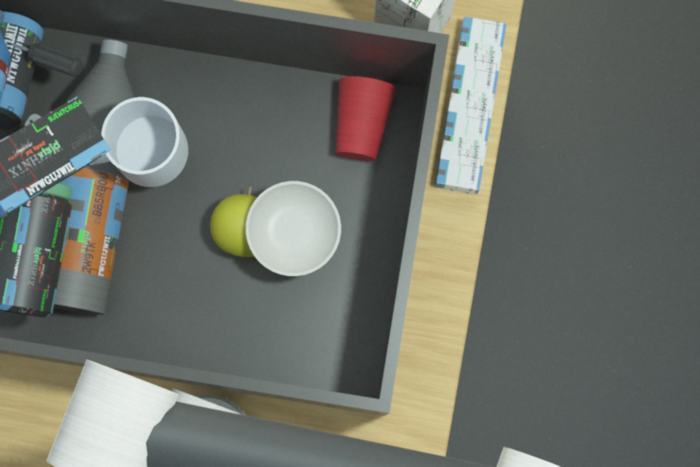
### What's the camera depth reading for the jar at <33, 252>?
1.71 meters from the camera.

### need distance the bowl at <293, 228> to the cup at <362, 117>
The distance is about 0.15 meters.

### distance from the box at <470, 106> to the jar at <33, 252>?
Roughly 0.53 meters in a straight line.

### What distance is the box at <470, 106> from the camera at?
Close to 1.86 meters.

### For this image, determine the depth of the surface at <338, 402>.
Estimated at 1.63 meters.

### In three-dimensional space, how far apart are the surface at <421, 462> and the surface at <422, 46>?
~0.53 meters

